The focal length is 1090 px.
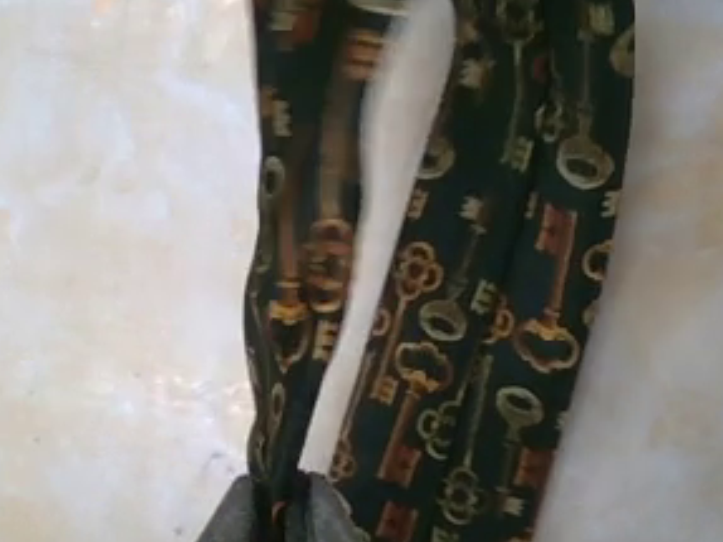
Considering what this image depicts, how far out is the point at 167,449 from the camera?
23.3cm

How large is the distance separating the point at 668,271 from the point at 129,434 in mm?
117

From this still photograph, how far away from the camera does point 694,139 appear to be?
0.640 ft

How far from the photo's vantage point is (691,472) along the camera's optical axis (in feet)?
0.685

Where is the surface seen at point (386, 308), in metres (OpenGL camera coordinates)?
(0.005, -0.008, -0.209)

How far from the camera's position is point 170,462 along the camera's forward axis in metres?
0.234

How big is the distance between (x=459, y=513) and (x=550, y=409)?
28 millimetres

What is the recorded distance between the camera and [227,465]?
0.231 m

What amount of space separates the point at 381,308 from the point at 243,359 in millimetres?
33

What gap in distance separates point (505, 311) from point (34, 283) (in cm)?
10.0

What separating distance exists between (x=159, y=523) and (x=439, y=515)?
2.55 inches

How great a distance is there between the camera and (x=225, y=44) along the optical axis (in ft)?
0.686

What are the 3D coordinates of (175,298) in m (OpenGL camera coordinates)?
(-0.039, -0.006, -0.224)

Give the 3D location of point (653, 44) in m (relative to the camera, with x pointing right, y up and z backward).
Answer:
(0.050, 0.039, -0.193)

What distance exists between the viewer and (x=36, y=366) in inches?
9.25

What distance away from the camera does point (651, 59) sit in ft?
0.635

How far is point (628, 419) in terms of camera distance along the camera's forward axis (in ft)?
0.686
